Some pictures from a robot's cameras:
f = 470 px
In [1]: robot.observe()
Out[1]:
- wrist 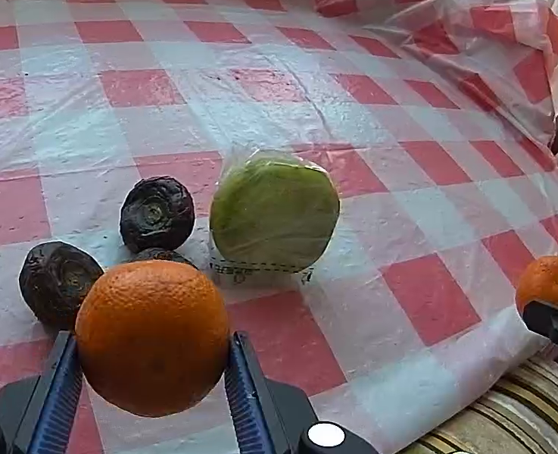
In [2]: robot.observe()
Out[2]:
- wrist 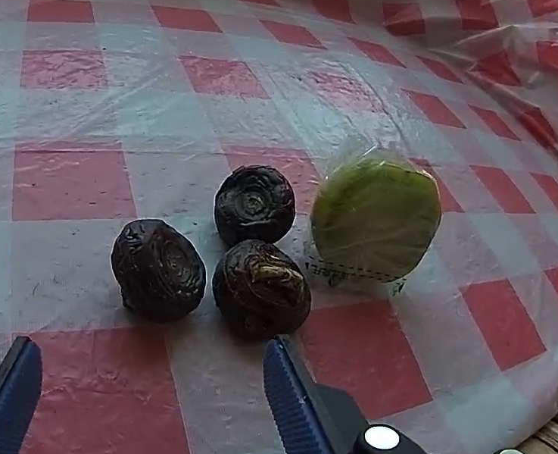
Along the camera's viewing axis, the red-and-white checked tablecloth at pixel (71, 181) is 20.3 cm out.
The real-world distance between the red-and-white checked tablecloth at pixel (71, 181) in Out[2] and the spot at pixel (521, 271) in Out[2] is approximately 29.0 cm.
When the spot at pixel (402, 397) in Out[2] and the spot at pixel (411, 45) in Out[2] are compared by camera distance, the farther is the spot at pixel (411, 45) in Out[2].
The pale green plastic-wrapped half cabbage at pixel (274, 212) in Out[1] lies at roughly 21.4 cm from the camera.
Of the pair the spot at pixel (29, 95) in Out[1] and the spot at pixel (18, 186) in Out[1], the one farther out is the spot at pixel (29, 95) in Out[1].
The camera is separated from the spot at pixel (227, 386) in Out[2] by 16.4 cm.
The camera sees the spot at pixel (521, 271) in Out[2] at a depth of 29.6 cm.
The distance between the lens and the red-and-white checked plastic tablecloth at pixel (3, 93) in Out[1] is 27.7 cm.
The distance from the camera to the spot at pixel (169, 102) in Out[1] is 32.3 cm.
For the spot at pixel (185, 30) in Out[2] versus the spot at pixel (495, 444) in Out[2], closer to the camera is the spot at pixel (495, 444) in Out[2].
